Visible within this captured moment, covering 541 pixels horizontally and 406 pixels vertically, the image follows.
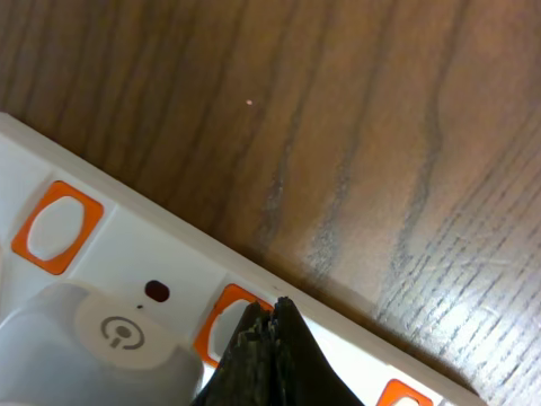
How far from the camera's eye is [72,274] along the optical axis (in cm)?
9.3

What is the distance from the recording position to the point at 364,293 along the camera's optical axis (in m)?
0.120

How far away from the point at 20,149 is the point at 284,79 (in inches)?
2.94

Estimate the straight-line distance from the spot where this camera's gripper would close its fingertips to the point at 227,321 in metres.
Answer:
0.009

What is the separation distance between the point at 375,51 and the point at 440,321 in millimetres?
88

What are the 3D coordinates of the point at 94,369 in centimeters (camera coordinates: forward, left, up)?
(6.5, 3.2, -3.0)

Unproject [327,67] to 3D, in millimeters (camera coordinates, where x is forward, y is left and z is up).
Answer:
(106, -16, 39)

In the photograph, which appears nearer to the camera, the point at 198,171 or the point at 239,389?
the point at 239,389

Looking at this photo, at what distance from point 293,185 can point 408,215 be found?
0.121 feet

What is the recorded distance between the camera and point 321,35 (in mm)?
104

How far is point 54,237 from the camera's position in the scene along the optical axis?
0.304 feet

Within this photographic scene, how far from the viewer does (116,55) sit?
10.6 centimetres

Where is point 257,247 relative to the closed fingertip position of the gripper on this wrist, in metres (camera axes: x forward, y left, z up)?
(0.022, 0.000, 0.020)

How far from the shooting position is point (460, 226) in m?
0.115

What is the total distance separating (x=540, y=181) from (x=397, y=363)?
70 millimetres

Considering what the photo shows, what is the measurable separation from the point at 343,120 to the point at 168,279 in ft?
0.221

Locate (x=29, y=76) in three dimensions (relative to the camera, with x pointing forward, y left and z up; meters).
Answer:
(0.107, 0.073, 0.038)

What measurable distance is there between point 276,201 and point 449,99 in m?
0.058

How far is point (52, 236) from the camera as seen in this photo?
0.092 metres

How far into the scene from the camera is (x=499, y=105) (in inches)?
4.24

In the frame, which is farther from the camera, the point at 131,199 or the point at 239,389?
the point at 131,199

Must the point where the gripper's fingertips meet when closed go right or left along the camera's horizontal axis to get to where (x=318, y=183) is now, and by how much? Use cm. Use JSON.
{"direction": "right", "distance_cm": 1.8}

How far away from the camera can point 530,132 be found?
10.9 centimetres

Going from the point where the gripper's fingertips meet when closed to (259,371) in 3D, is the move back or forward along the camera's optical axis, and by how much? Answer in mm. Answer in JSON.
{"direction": "back", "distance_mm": 28}

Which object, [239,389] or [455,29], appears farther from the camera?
[455,29]
